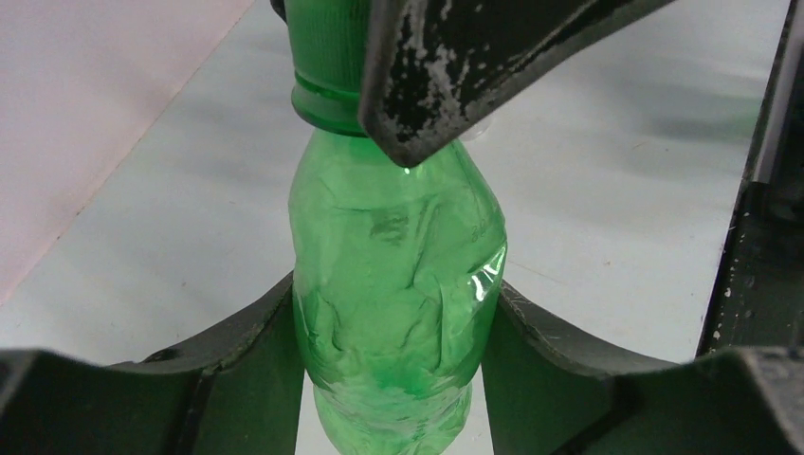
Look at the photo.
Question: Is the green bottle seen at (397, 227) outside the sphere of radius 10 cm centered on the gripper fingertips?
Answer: No.

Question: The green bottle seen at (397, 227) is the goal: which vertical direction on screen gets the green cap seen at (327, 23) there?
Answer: Down.

